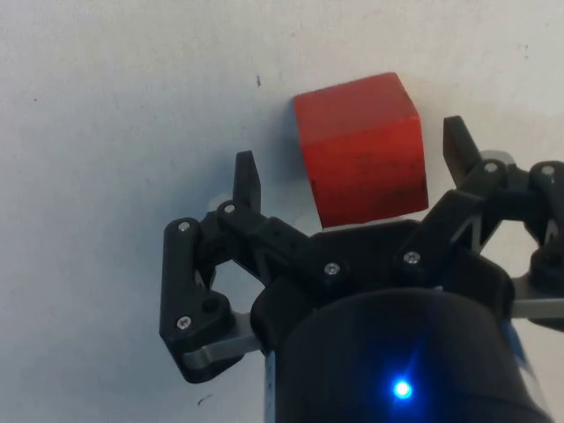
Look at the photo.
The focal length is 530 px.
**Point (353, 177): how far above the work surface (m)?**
about 0.051 meters

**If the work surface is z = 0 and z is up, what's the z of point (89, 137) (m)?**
about 0.000 meters

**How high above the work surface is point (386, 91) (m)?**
about 0.022 meters

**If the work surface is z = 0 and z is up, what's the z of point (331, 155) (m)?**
about 0.051 meters

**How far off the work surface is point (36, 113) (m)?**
about 0.000 meters

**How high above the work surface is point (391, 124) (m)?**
about 0.051 meters

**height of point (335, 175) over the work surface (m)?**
about 0.051 meters

